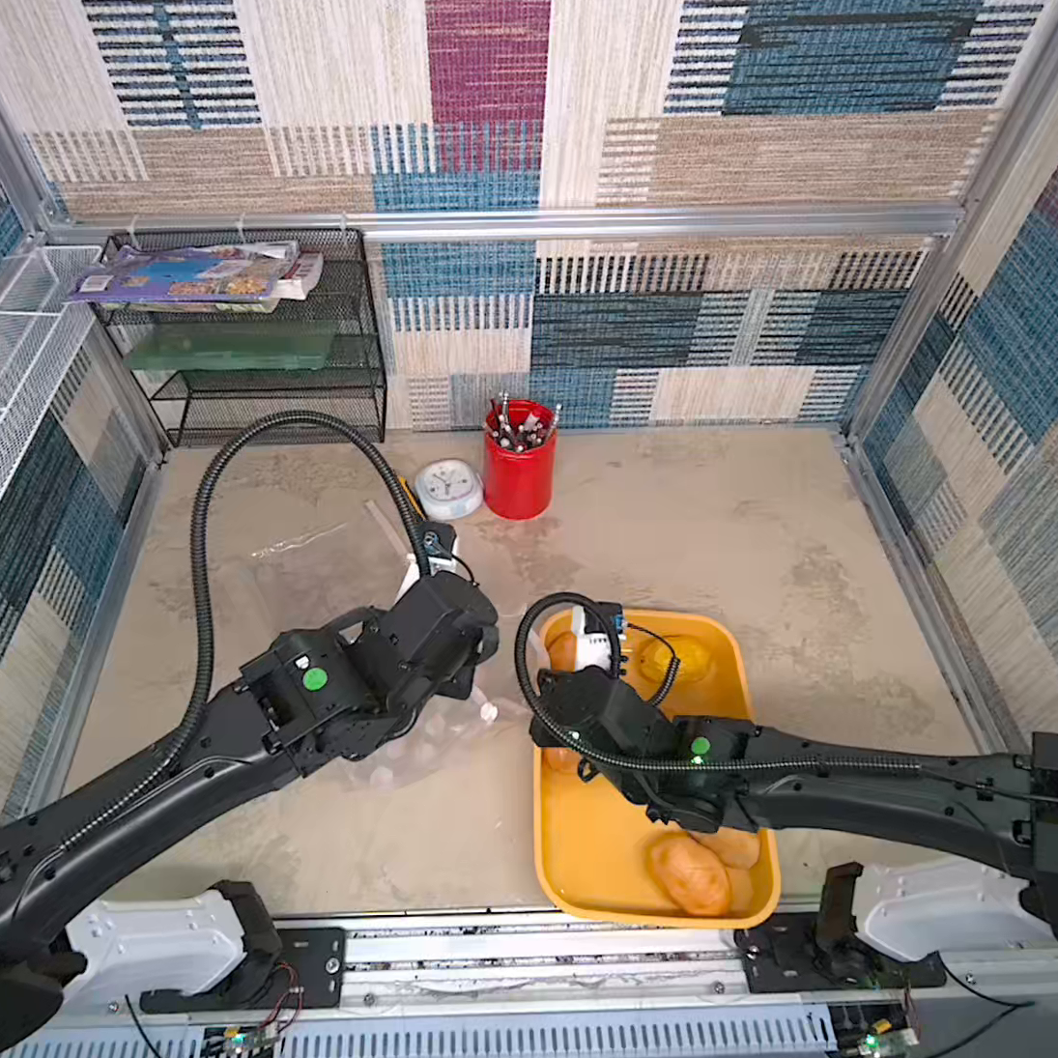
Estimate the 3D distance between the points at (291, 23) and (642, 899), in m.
1.014
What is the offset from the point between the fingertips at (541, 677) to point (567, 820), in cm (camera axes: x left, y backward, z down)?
-3.2, -2.3, 16.9
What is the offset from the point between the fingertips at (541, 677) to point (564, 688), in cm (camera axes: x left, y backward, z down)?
-0.4, 18.8, -3.5
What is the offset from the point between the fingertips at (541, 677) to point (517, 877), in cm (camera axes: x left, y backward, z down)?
2.7, 1.1, 21.6
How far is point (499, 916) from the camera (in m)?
0.814
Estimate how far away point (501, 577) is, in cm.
108.7
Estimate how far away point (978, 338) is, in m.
0.968
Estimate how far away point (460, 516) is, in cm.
111.3
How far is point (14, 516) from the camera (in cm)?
89.8
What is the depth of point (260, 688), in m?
0.466
